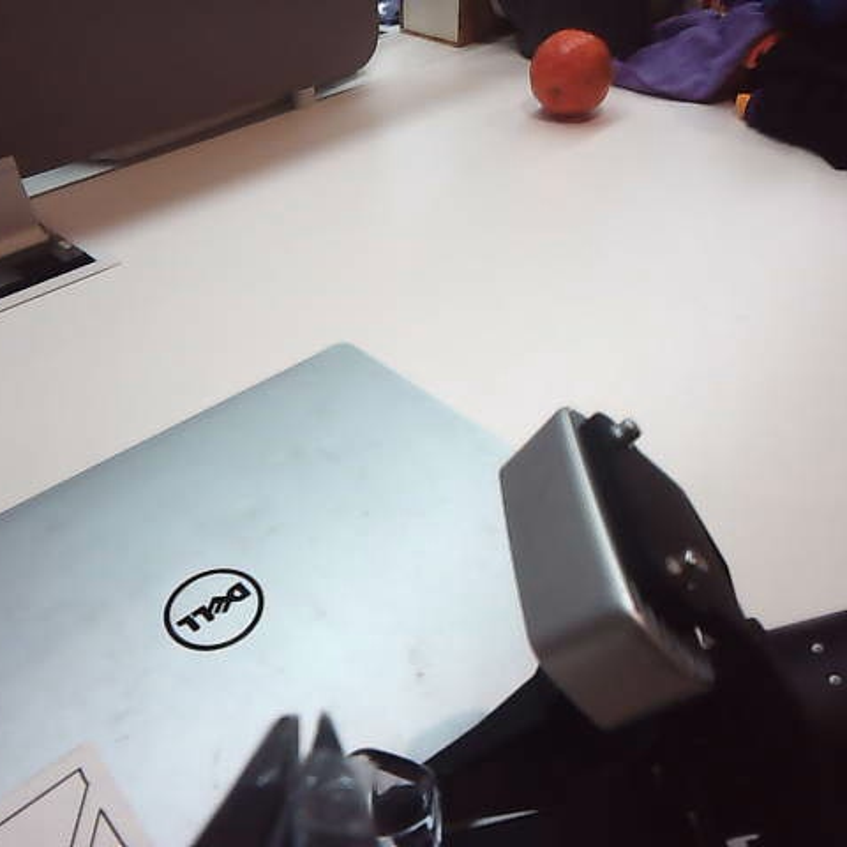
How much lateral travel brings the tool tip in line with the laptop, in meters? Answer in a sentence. That's 0.055 m to the left.
